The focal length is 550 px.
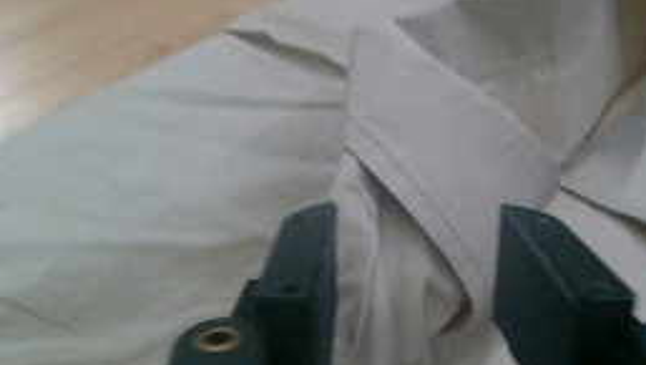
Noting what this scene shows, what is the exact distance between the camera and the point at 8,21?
256 millimetres

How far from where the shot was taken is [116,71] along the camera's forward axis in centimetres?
23.5

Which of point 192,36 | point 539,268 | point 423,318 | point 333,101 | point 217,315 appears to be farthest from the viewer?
point 192,36

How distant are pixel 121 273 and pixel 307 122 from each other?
0.087 m

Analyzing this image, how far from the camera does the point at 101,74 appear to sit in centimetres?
23.2

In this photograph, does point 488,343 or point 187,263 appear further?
point 187,263

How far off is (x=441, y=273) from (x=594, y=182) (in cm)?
10.3

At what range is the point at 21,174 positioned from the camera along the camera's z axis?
181mm

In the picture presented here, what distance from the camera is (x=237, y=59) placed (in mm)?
226

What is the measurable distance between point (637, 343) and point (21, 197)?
0.173 metres

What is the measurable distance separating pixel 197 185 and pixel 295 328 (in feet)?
0.393

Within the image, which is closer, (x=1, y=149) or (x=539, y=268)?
(x=539, y=268)

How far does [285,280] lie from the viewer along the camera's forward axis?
0.078m

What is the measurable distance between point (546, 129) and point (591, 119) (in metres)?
0.025

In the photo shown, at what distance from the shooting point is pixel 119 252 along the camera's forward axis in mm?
167

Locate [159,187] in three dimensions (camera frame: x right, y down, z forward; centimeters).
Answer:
(-5.3, 0.2, 18.5)

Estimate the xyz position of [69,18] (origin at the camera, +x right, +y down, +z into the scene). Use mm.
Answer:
(-114, -73, 261)

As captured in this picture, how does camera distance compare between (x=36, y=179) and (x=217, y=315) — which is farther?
(x=36, y=179)

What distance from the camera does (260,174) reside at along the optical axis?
19.1 cm

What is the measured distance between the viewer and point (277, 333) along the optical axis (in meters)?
0.074

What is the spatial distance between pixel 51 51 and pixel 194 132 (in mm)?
88

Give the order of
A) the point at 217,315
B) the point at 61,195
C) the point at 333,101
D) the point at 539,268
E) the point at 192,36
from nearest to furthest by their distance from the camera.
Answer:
the point at 539,268, the point at 217,315, the point at 61,195, the point at 333,101, the point at 192,36

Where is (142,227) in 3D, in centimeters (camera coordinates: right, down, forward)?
(-5.6, 1.4, 17.4)
